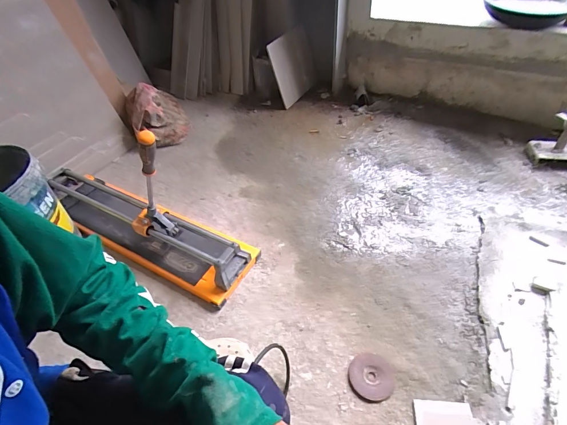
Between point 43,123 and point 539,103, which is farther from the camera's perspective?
point 539,103

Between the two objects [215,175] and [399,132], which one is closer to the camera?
[215,175]

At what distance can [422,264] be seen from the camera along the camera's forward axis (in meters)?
0.941

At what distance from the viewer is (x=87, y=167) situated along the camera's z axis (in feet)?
4.039

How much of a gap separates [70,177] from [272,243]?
752 millimetres

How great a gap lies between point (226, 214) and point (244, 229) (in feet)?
0.337

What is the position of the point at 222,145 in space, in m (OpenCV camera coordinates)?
(-0.258, -0.279, 1.369)

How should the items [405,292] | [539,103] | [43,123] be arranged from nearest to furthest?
[405,292] → [43,123] → [539,103]

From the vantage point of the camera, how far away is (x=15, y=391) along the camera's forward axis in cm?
23.6

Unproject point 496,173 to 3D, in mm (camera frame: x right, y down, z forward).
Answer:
(807, -148, 1233)

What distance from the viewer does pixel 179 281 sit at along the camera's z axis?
0.897 m

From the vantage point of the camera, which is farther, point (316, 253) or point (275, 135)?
point (275, 135)

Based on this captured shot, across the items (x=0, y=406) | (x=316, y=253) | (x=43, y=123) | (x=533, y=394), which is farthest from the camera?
(x=43, y=123)

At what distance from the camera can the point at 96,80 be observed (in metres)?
1.226

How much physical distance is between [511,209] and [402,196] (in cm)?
34.7

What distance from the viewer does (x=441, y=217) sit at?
106.4 centimetres

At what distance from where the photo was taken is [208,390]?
306 millimetres

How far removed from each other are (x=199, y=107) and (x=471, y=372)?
145.4 centimetres

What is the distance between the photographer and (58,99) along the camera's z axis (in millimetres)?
1127

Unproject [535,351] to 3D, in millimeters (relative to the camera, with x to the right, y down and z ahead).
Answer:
(570, 314, 737)

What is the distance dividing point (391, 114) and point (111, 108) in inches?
50.15

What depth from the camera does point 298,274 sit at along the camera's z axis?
36.63 inches

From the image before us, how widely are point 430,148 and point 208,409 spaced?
4.459ft
